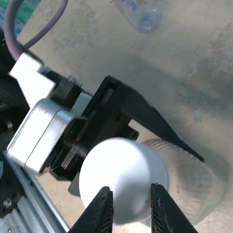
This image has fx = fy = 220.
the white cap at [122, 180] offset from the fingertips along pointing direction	6 mm
